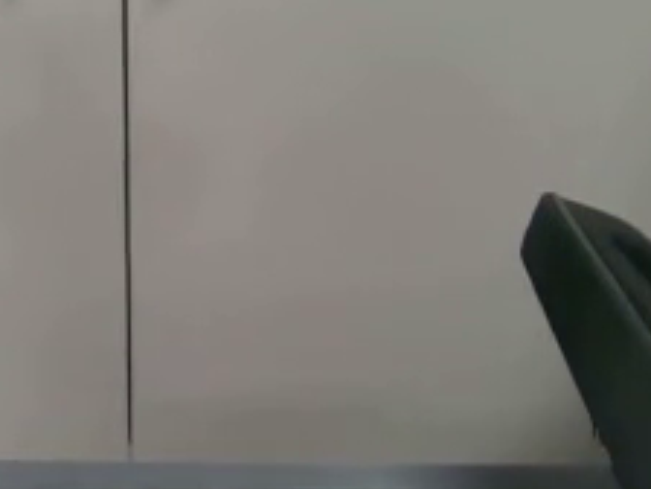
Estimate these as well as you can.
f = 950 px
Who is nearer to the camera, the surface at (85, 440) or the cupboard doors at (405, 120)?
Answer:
The cupboard doors at (405, 120) are closer to the camera.
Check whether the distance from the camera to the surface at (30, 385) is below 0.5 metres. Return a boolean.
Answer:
False
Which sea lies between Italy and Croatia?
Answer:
the Adriatic Sea
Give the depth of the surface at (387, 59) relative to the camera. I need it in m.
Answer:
That's 0.559 metres.
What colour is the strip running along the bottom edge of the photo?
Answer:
bluish grey
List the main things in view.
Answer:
pale panels, dark gripper part, flat strip along the bottom
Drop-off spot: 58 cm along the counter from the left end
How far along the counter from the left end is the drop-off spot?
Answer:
58 cm
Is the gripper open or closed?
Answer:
Can't tell, only part of it shows
